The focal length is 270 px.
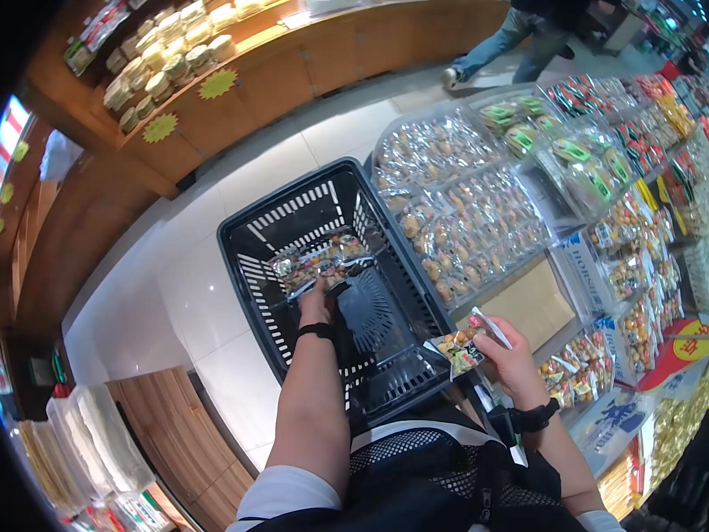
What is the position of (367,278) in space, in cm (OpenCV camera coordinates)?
(3.4, 3.3, 70.4)

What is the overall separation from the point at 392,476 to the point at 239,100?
1466mm

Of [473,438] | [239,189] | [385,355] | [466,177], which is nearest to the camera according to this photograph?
[473,438]

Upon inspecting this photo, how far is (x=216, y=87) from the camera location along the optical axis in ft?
2.922

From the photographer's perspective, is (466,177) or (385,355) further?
(385,355)

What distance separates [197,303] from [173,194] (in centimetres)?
64.8

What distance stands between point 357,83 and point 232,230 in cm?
136.6

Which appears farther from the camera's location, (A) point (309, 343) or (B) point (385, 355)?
(B) point (385, 355)

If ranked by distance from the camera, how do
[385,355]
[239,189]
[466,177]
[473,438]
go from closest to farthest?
[473,438], [466,177], [385,355], [239,189]

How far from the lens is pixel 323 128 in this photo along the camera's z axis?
1.369 meters

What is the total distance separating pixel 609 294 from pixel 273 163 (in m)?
1.494

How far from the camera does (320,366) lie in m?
0.396

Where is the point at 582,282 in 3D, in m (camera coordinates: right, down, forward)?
(0.473, 0.035, 0.423)

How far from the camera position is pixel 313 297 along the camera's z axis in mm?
547

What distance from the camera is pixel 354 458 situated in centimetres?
35.2

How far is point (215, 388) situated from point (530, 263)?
148.8 cm

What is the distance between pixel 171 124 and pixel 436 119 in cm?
111.8

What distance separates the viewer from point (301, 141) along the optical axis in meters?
1.373

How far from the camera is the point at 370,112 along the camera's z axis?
1.364m

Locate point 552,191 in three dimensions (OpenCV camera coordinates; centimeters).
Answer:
(43.1, -17.0, 46.9)

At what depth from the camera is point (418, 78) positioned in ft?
4.600

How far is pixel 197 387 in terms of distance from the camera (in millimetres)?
1156

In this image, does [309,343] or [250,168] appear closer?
[309,343]
